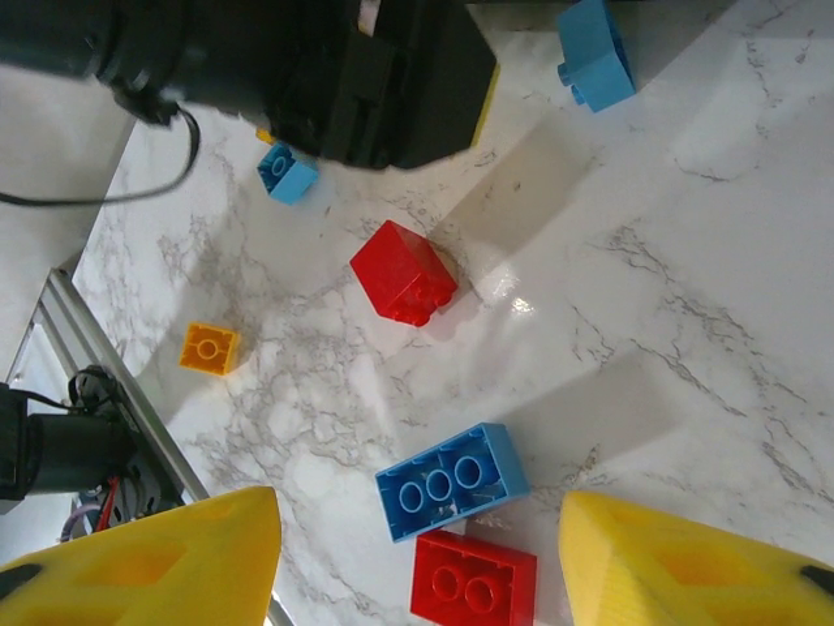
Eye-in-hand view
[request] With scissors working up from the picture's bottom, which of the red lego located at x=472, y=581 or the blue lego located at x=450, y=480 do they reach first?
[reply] The red lego.
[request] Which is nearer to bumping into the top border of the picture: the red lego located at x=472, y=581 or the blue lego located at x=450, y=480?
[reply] The blue lego.
